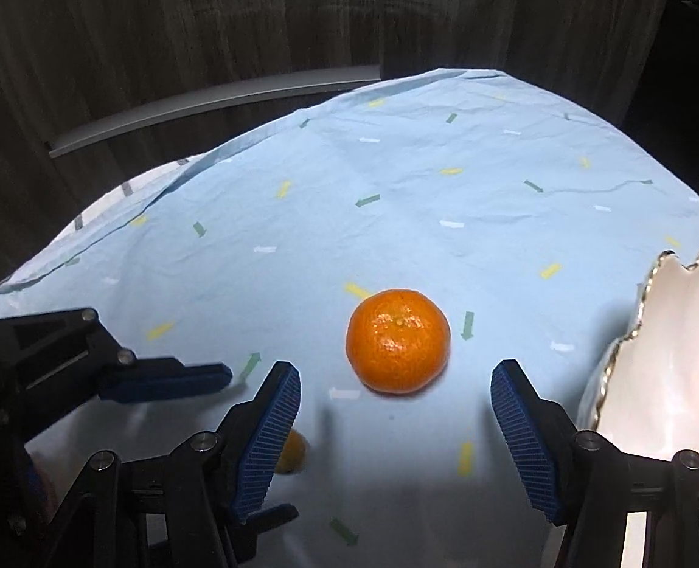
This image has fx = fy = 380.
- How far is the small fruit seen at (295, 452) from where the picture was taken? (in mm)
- 143 millimeters
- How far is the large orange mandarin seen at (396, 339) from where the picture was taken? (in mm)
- 146 millimeters
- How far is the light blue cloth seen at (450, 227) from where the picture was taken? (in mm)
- 213 millimeters
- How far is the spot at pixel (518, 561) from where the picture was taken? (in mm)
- 116 millimeters
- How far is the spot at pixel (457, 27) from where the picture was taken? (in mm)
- 387 millimeters
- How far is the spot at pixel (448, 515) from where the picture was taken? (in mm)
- 133 millimeters
